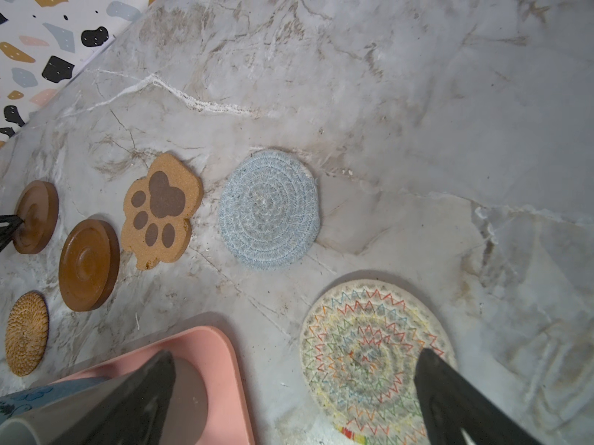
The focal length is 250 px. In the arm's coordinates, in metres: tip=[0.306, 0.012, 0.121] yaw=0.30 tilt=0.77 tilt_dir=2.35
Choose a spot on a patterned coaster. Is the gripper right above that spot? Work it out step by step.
Patterned coaster: at (368, 358)
Where the gripper would land: (352, 321)
Offset right in the picture: about 0.011 m
Offset up in the picture: about -0.023 m
Picture right, in the arm's axes = (cos(yaw), sin(yaw)) = (cos(0.30), sin(0.30)) = (0.955, 0.296)
Picture up, in the arm's axes = (-sin(yaw), cos(yaw)) = (-0.296, 0.955)
Move = offset right * picture right + offset up * picture up = 0.011 * (0.955, 0.296) + (-0.023) * (-0.296, 0.955) = (0.017, -0.019) m
Target = tip + move = (0.306, 0.012) + (0.017, -0.019) = (0.323, -0.007) m
Distance to move = sqrt(0.017^2 + (-0.019)^2) = 0.025 m
Lined up (within 0.02 m)? 0.025 >= 0.02, so no
